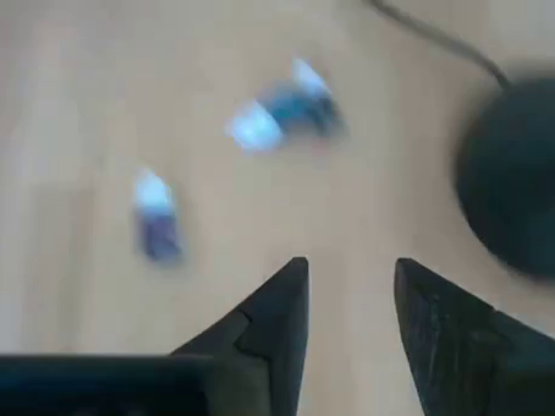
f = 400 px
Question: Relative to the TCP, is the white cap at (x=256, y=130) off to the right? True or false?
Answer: false

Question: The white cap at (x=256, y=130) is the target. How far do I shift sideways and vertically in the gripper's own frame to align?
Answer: Go 0.043 m left and 0.021 m up.

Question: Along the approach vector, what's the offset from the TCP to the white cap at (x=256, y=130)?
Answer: Estimated 0.145 m.

